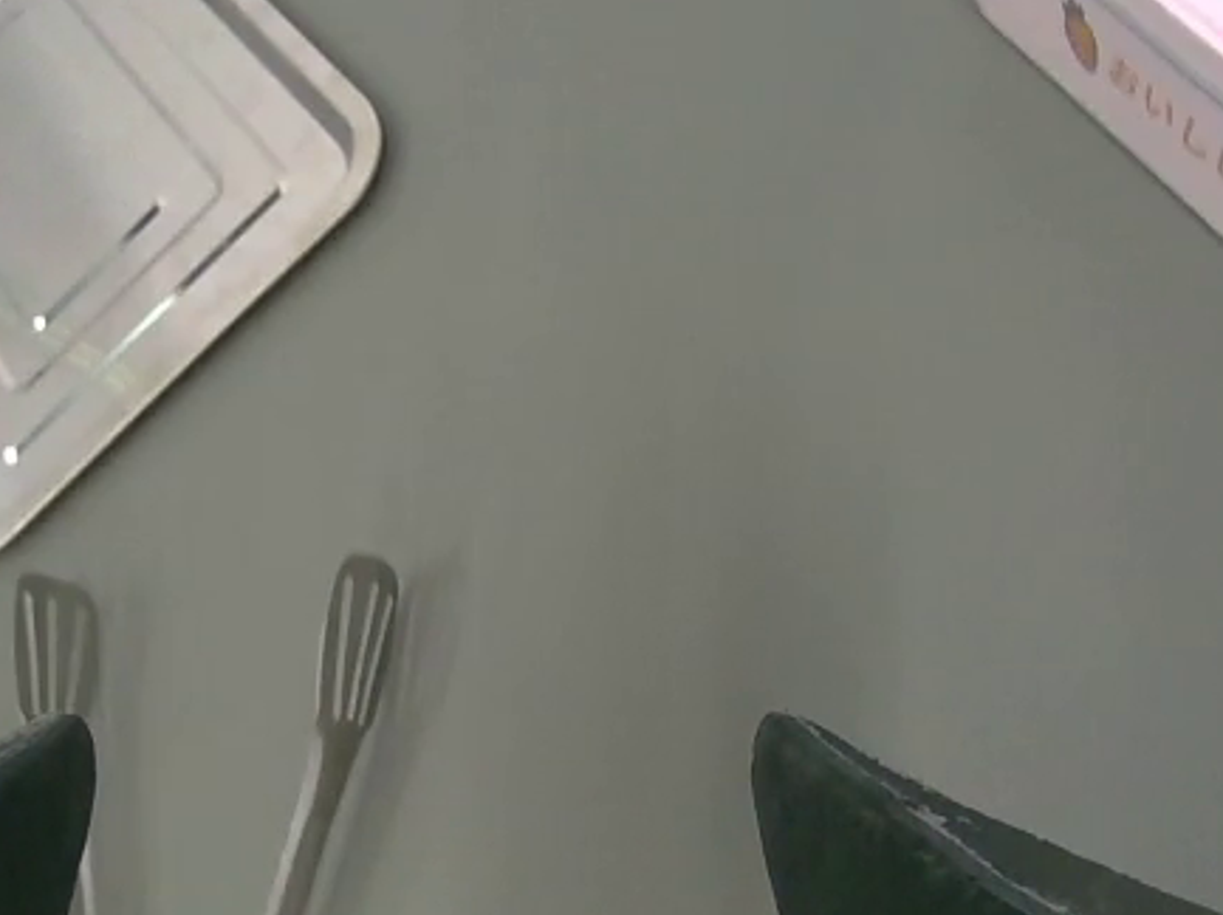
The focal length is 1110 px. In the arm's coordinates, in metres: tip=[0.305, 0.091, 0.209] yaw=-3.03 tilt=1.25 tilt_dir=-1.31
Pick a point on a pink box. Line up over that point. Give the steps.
Pink box: pixel (1187, 21)
Where the gripper would land: (700, 869)
Gap right in the picture ≈ 0.146 m
Gap up in the picture ≈ 0.191 m
Picture right, in the arm's axes = (cos(yaw), sin(yaw)) = (cos(-3.03), sin(-3.03)) = (-0.994, -0.111)
Picture up, in the arm's axes = (-sin(yaw), cos(yaw)) = (0.111, -0.994)
Move = gap right × picture right + gap up × picture up = 0.146 × (-0.994, -0.111) + 0.191 × (0.111, -0.994) = (-0.124, -0.206) m
Target = tip + move = (0.305, 0.091) + (-0.124, -0.206) = (0.181, -0.115) m
Distance to move = √((-0.124)² + (-0.206)²) = 0.240 m
Lined up before the move (within 0.02 m)? 0.240 ≥ 0.02, so no
